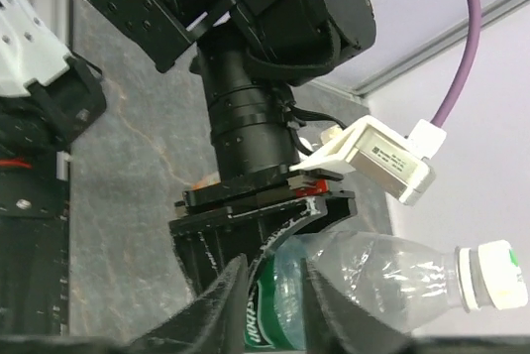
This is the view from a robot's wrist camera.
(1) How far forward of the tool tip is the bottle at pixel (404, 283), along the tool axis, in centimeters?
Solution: 1.7 centimeters
